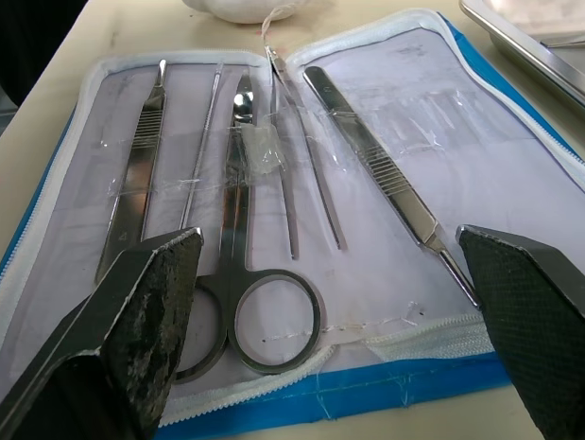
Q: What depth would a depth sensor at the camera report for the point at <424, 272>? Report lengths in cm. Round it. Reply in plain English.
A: 9 cm from the camera.
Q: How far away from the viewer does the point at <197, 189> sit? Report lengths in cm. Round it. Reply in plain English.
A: Estimated at 12 cm.
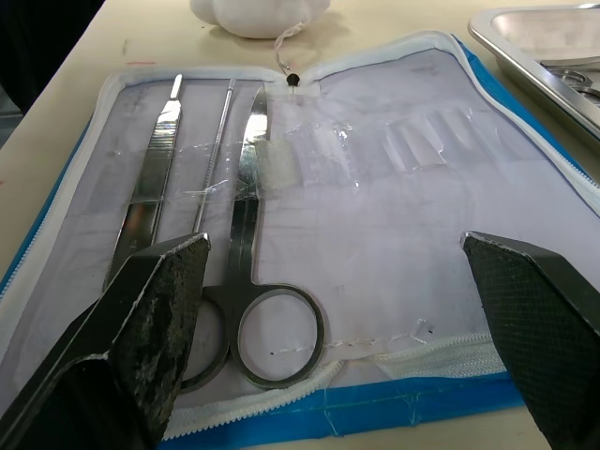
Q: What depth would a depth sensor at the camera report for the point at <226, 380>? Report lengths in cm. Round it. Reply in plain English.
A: 8 cm from the camera.
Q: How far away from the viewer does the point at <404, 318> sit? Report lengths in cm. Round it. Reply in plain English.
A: Estimated at 9 cm.
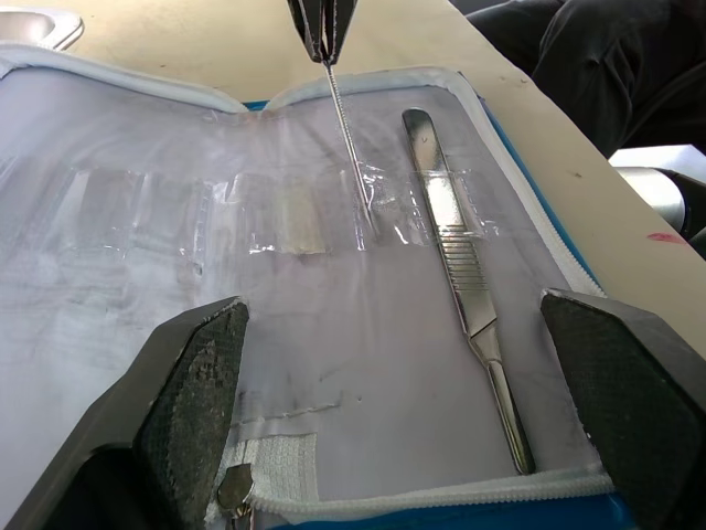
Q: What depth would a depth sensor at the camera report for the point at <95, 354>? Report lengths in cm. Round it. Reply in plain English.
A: 9 cm from the camera.
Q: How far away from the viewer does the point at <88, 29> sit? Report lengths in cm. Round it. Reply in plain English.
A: Estimated at 30 cm.
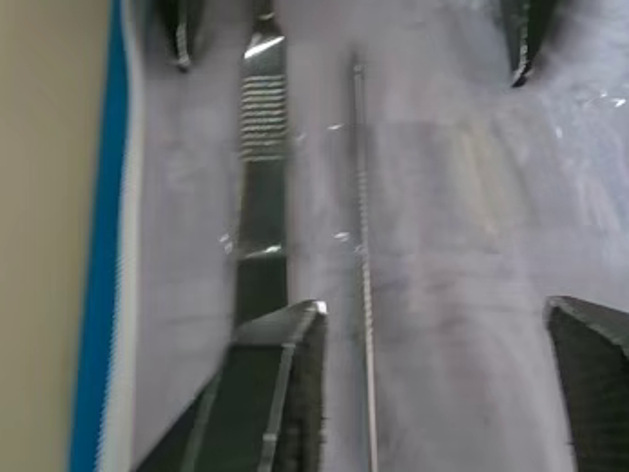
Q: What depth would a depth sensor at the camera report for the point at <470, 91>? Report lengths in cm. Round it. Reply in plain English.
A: 16 cm from the camera.
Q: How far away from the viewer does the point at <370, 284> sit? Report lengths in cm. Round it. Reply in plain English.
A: Estimated at 14 cm.
